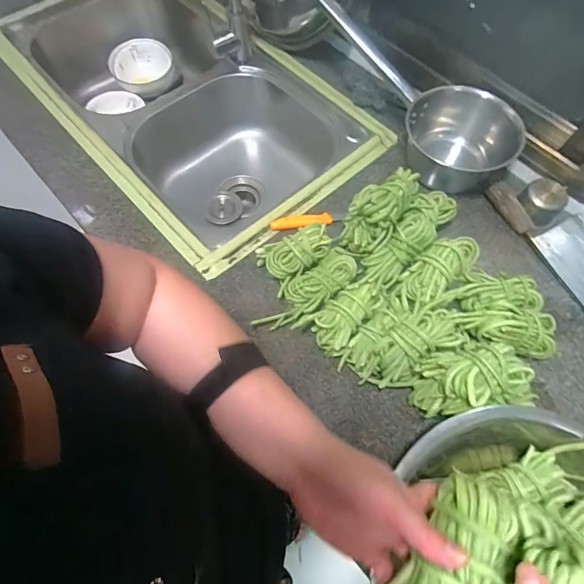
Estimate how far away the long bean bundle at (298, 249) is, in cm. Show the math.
Edges: (258, 266), (328, 234)
True size ≈ 11.0 cm
Size in pixels = √((328 - 258)² + (266 - 234)²) = 77 px
Focal length ≈ 380 px
Depth = focal length × true size / size in pixels = 380 × 11.0 / 77 = 54.3 cm
